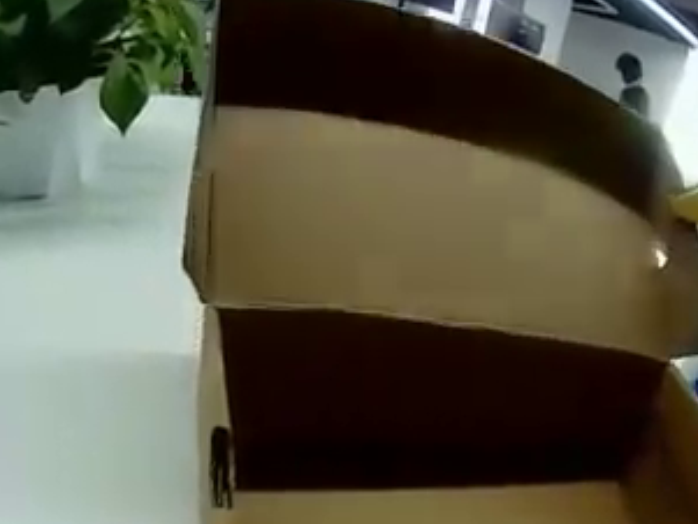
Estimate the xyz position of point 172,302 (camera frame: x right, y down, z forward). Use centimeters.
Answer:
(-12.4, 2.6, 33.1)

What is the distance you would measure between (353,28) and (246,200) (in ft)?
0.35

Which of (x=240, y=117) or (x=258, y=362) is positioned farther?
(x=240, y=117)

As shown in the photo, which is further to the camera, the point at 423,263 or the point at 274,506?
the point at 423,263

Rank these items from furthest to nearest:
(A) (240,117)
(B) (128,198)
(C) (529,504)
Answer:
(B) (128,198)
(C) (529,504)
(A) (240,117)

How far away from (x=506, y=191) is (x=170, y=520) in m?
0.24

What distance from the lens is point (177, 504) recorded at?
195 mm

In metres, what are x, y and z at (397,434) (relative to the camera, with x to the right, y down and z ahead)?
(0.026, 0.082, 0.228)

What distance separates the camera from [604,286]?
0.28 metres

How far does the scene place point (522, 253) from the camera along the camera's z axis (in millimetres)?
253

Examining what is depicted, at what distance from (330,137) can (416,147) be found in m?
0.05

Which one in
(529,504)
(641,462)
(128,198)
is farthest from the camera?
(128,198)

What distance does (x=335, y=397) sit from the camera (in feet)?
0.69

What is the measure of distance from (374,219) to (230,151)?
2.76 inches

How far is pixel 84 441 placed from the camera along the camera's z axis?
0.689 feet

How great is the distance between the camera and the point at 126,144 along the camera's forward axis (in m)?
0.62

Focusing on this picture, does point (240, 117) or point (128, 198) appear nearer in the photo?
point (240, 117)

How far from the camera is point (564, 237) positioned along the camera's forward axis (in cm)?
27.4

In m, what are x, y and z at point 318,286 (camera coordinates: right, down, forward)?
(-0.013, 0.010, 0.207)

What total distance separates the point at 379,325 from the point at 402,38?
151 mm

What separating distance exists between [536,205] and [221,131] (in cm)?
17.3

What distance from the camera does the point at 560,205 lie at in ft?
0.93

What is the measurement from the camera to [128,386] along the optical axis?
252mm
